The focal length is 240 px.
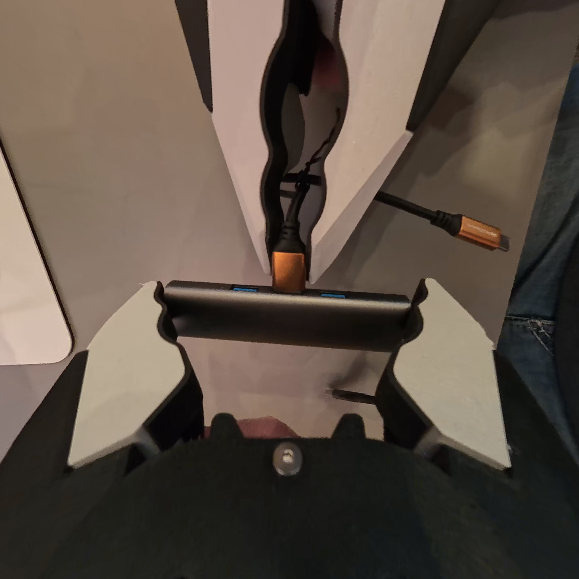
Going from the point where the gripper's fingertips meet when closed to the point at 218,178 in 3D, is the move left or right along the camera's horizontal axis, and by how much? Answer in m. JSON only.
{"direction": "left", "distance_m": 0.056}

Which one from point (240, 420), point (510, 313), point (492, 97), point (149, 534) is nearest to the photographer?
point (149, 534)

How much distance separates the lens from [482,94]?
0.169 m

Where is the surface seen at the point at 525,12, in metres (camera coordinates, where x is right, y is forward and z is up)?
(0.151, 0.155, 0.177)

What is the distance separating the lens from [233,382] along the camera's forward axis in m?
0.248

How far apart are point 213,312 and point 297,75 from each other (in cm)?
10.4

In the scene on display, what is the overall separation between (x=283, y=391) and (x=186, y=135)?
24.1 centimetres

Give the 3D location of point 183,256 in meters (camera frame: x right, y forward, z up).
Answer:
(-0.093, 0.211, 0.029)

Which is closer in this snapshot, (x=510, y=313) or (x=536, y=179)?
(x=536, y=179)

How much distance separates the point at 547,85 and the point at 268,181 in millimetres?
222

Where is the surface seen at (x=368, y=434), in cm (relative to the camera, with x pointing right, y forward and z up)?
(8.5, 26.2, -15.7)

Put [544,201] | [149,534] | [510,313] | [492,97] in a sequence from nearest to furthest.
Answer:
[149,534]
[492,97]
[544,201]
[510,313]

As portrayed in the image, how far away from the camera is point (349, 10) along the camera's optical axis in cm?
6.3

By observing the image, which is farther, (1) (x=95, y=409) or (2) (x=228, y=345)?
(2) (x=228, y=345)

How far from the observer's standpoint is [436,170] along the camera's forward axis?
18.4 centimetres

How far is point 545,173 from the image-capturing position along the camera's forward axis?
0.688ft

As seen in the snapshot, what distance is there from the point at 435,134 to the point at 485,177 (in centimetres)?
5.1

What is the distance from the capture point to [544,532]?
4.3 centimetres

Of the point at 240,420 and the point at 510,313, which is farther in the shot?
the point at 510,313

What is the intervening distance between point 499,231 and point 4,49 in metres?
0.336

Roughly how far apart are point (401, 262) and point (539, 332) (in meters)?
0.162

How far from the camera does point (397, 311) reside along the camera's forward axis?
10.5cm

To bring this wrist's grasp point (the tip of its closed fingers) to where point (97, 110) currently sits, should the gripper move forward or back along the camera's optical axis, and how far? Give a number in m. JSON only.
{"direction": "forward", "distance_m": 0.038}

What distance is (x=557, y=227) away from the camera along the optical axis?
0.706ft

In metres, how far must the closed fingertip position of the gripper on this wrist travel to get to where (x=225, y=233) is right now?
0.090

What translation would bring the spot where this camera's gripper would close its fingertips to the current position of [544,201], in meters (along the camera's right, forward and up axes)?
(0.222, 0.069, 0.066)

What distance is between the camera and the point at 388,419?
0.230 ft
